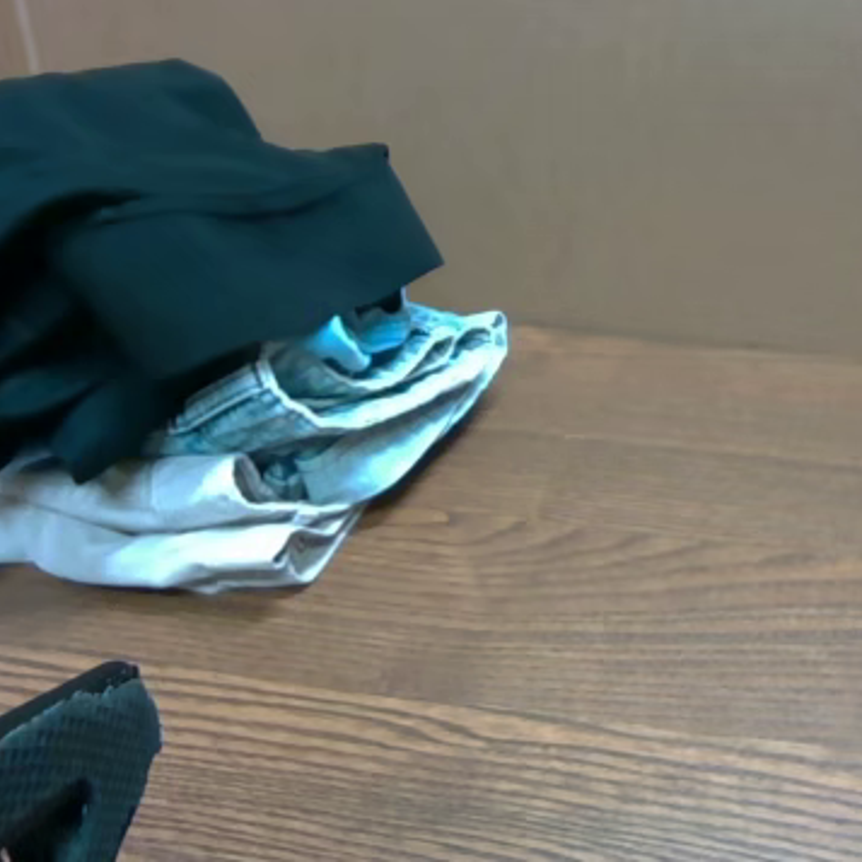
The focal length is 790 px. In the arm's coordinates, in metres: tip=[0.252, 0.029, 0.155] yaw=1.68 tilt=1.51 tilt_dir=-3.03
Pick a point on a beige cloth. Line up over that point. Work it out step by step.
Beige cloth: pixel (42, 515)
Spot straight below the gripper: below the image
Offset right in the image ≈ -0.204 m
Offset up in the image ≈ 0.205 m
Image right, in the arm's axes = (cos(yaw), sin(yaw)) = (cos(1.68), sin(1.68)) = (-0.109, 0.994)
Image up, in the arm's axes = (-sin(yaw), cos(yaw)) = (-0.994, -0.109)
Move = offset right × image right + offset up × image up = -0.204 × (-0.109, 0.994) + 0.205 × (-0.994, -0.109) = (-0.182, -0.225) m
Target = tip + move = (0.252, 0.029) + (-0.182, -0.225) = (0.070, -0.196) m
Length of the move = √((-0.182)² + (-0.225)²) = 0.289 m
Already lined up (within 0.02 m)? 0.289 ≥ 0.02, so no
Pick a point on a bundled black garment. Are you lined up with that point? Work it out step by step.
Bundled black garment: pixel (92, 223)
Spot straight below the gripper: below the image
Offset right in the image ≈ -0.154 m
Offset up in the image ≈ 0.204 m
Image right, in the arm's axes = (cos(yaw), sin(yaw)) = (cos(1.68), sin(1.68)) = (-0.109, 0.994)
Image up, in the arm's axes = (-sin(yaw), cos(yaw)) = (-0.994, -0.109)
Move = offset right × image right + offset up × image up = -0.154 × (-0.109, 0.994) + 0.204 × (-0.994, -0.109) = (-0.186, -0.175) m
Target = tip + move = (0.252, 0.029) + (-0.186, -0.175) = (0.066, -0.146) m
Length of the move = √((-0.186)² + (-0.175)²) = 0.255 m
Lined up (within 0.02 m)? 0.255 ≥ 0.02, so no
